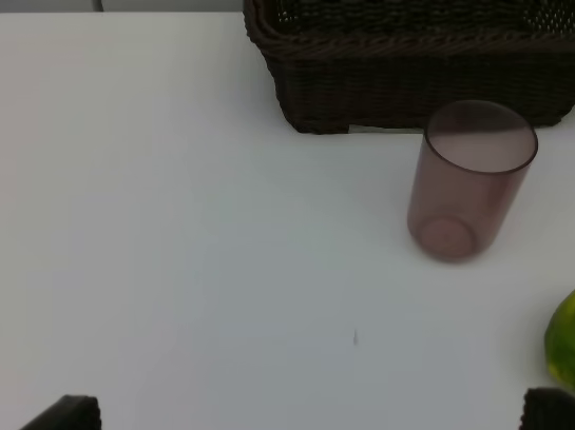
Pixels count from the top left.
Operator: Give me the depth of the translucent pink cup. (in inches) Round it. Say it as you would aloud.
Robot: Fifteen inches
Operator: Is the translucent pink cup's width bigger than 1 inch?
Robot: Yep
Operator: How long is the translucent pink cup, as best you can tell in inches? Round it. Say it as you would aloud.
Robot: Four inches
